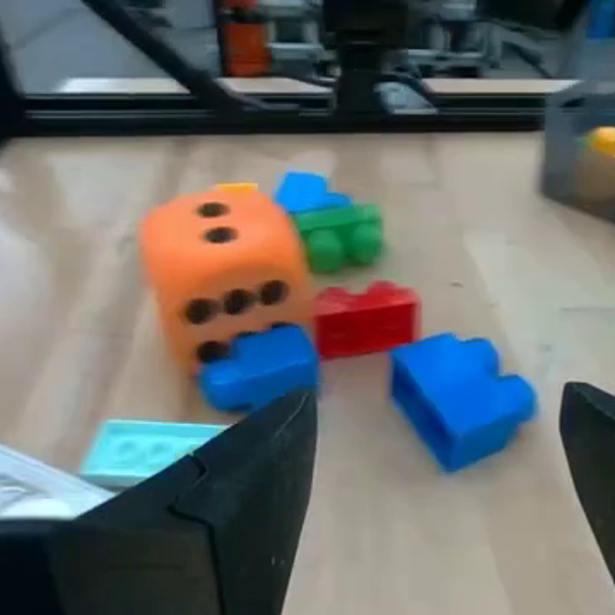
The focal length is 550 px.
**To drag a selection box from the center of the red block at (x=368, y=323) to the center of the long blue block at (x=135, y=450) in top-origin pixel coordinates, would the y displacement be negative or positive?
[A] positive
[B] negative**
[A]

**Which way, left or right, should the long blue block at (x=135, y=450) be pushed, as seen from the camera, to bring it to the middle of the picture?
[A] left
[B] right**
[B]

**To keep a napkin apart from the long blue block at (x=135, y=450), which side of the photo, right or left, should it be placed on?
[A] right
[B] left**
[A]

